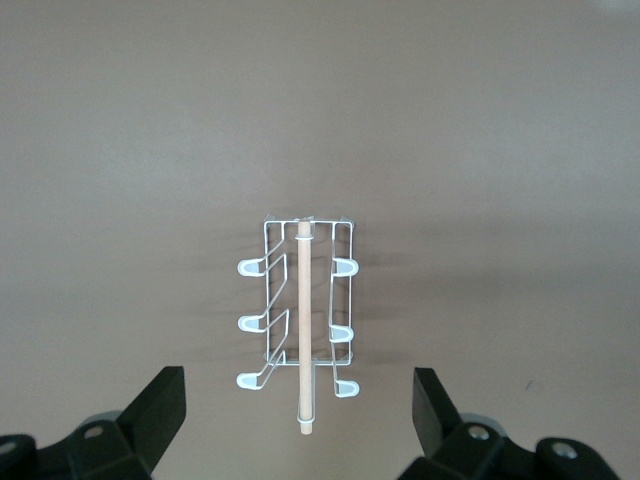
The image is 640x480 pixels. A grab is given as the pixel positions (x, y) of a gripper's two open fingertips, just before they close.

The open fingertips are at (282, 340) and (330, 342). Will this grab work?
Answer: Yes

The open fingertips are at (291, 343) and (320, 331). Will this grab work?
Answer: Yes

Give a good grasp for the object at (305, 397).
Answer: [[291, 324], [320, 324]]

